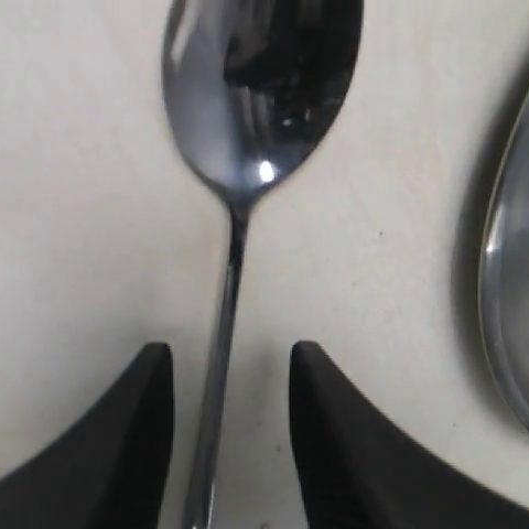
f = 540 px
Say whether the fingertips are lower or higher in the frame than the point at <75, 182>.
lower
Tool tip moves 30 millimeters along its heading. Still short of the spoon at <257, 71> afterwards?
no
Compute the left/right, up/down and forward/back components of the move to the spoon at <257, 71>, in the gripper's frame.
right by 5 millimeters, up by 65 millimeters, forward by 15 millimeters
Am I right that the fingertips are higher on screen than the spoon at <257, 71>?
no
